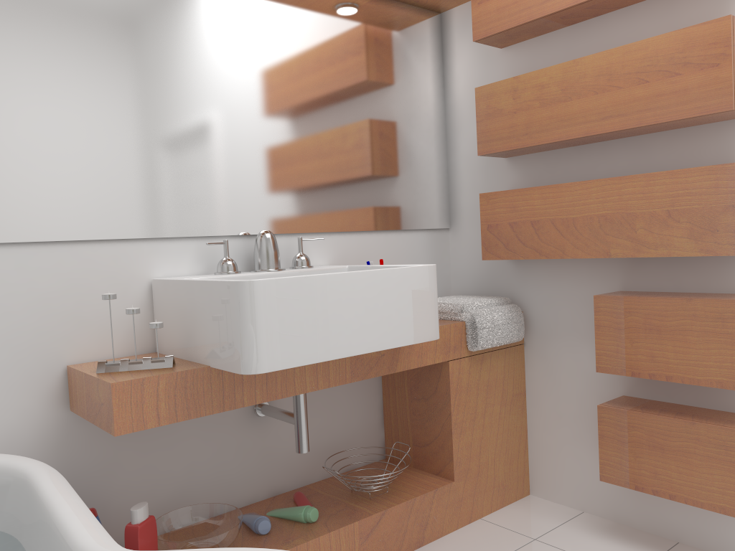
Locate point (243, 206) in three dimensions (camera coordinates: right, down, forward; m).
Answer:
(-0.40, -0.22, 2.04)

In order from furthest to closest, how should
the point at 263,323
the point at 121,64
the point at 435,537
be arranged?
the point at 435,537 → the point at 121,64 → the point at 263,323

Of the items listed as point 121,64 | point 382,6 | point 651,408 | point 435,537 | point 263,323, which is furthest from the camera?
point 382,6

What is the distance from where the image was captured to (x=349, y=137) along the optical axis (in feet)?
7.61

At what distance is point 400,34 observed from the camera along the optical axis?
248 cm

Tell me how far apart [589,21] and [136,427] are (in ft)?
6.13

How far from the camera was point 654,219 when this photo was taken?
1.84 metres

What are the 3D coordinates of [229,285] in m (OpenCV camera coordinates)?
(-0.32, 0.02, 1.48)

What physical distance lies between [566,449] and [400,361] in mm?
776

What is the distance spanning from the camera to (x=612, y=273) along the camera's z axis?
6.97 feet

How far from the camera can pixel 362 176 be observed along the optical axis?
236 centimetres

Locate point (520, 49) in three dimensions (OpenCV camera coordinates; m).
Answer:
(0.56, -0.83, 2.34)

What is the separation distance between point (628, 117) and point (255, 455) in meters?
1.57

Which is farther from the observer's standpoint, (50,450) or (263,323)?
(50,450)

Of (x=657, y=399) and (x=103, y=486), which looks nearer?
(x=103, y=486)

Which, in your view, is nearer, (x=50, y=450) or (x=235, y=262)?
(x=50, y=450)

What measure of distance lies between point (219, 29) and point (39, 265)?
0.90 m

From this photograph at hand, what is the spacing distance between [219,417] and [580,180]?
1439 millimetres

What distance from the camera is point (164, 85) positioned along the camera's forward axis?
1872mm

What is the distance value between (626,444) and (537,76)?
121 cm

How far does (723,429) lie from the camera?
1.73 m

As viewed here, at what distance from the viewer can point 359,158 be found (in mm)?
2349

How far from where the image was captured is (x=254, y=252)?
2.00 metres
